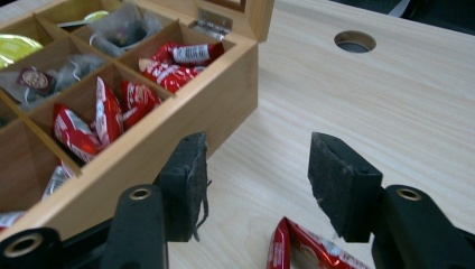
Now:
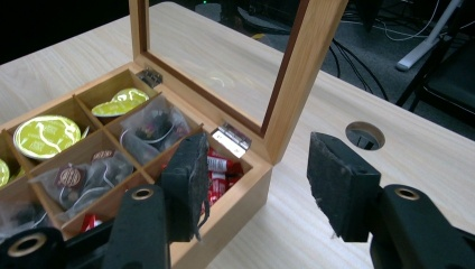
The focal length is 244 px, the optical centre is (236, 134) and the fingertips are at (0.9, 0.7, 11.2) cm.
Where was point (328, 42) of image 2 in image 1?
out of view
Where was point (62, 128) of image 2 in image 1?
[23, 46]
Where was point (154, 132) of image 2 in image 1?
[127, 38]
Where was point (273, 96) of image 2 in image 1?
out of view
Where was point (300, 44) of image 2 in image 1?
out of view
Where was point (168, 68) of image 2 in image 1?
out of view
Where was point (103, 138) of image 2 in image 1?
[70, 43]
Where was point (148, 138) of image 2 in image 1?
[122, 45]
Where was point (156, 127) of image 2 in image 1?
[129, 32]
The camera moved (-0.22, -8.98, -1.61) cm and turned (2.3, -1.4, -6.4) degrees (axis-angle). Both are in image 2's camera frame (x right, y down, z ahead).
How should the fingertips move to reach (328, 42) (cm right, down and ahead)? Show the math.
Match in image 1: out of view, so can't triangulate
Estimated depth ≈ 14.9 cm
Right of the camera = (x − centre x) × depth / focal length = (328 − 236) × 14.9 / 244 = 5.6 cm
Down from the camera = (y − centre y) × depth / focal length = (42 − 134) × 14.9 / 244 = -5.6 cm
Offset = (right, down, depth) − fingertips = (5.6, -5.6, 14.9) − (0.9, 0.7, 11.2) = (4.7, -6.3, 3.7) cm
Is that point where the fingertips would close? no
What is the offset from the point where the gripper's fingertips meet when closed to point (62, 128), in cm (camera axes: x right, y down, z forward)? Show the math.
Match in image 1: (23, 46)
Lens distortion: small
Without the rotation = (23, 46) rotated by (-2.3, 1.4, 6.4) degrees = (46, 37)
Disparity in y = 37 − 128 = -91 px
Pixels from centre = 37 − 134 = -97 px
Depth = (focal length × move down − pixels from centre × move ahead) / disparity = (244 × (-8.98) − (-97) × (-1.61)) / (-91) = (-2191.12 − 156.17) / (-91) = -2347.29 / (-91) = 25.8 cm
Right of the camera ≈ -18.7 cm
Down from the camera ≈ -0.6 cm
Offset = (right, down, depth) − fingertips = (-18.7, -0.6, 25.8) − (0.9, 0.7, 11.2) = (-19.6, -1.3, 14.6) cm
Is that point where the fingertips would close? no
